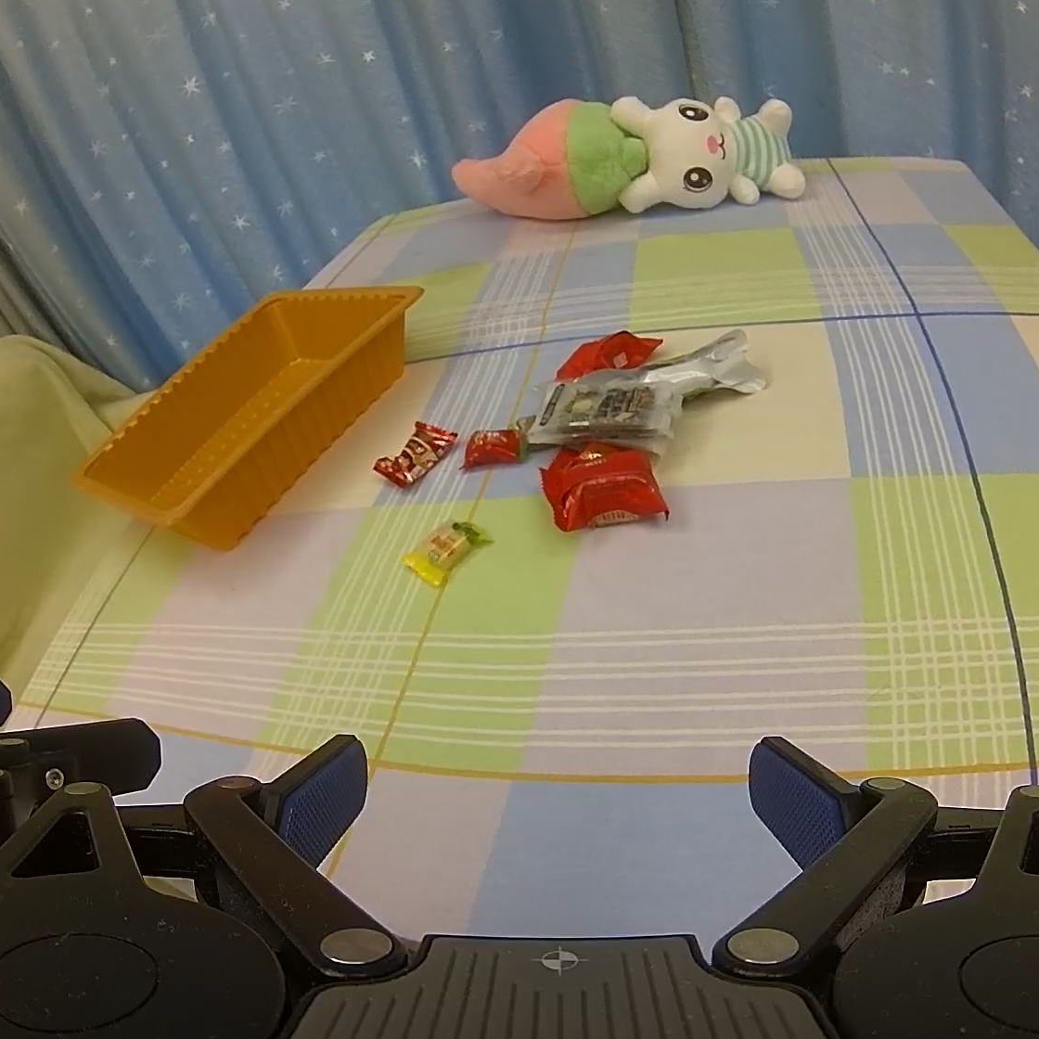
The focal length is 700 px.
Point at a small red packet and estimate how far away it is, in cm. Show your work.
Pixel: (598, 484)
Endpoints: (544, 493), (653, 476)
Span in the image = √((653 - 544)² + (493 - 476)²) = 110 px
True span ≈ 5.9 cm
Depth = focal length × true span / span in the image = 700 × 5.9 / 110 = 37.5 cm
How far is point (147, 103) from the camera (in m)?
0.809
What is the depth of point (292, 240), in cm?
100.3
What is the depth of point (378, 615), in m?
0.378
